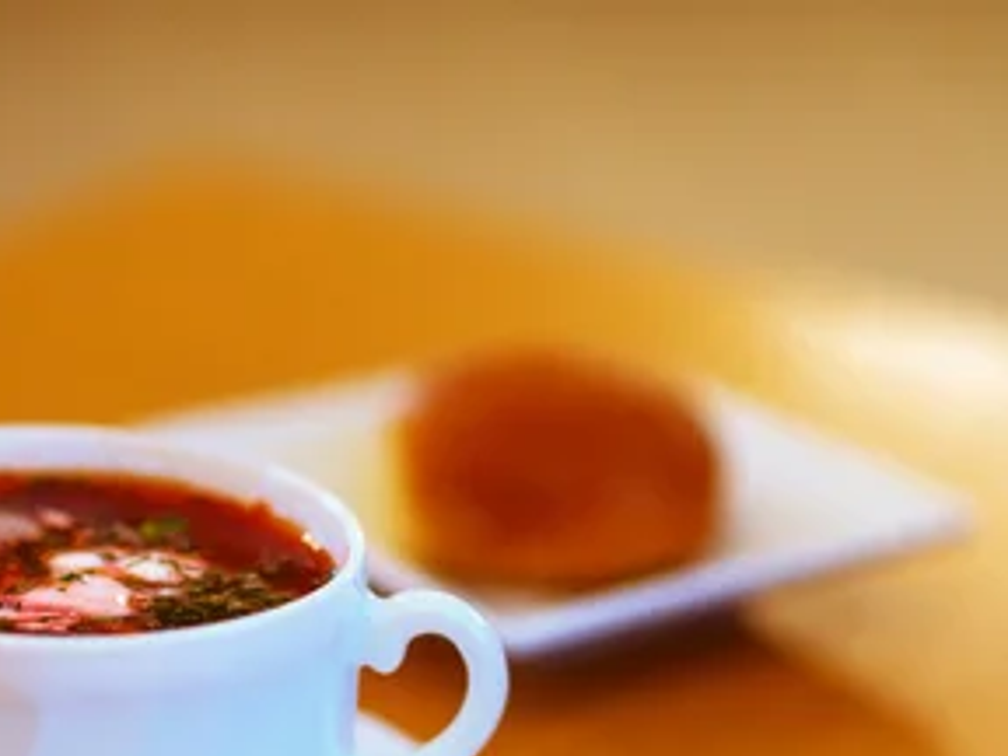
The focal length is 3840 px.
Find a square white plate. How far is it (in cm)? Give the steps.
Position in the image: (750, 554)
Edge pixels: (148, 428), (960, 533)
Size in the image = sqrt((960 - 148)**2 + (533 - 428)**2) = 819 px
Real size ~ 19.3 cm
Distance from the camera = focal length * real size / size in the image = 3840 * 19.3 / 819 = 90.5 cm
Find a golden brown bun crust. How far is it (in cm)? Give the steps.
Position in the image: (554, 470)
Edge pixels: (397, 463), (719, 484)
Size in the image = sqrt((719 - 397)**2 + (484 - 463)**2) = 323 px
Real size ~ 7.3 cm
Distance from the camera = focal length * real size / size in the image = 3840 * 7.3 / 323 = 86.8 cm
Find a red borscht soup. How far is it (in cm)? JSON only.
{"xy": [47, 551], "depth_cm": 70.0}
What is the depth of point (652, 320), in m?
1.105
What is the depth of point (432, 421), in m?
0.882
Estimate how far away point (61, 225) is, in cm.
114.7
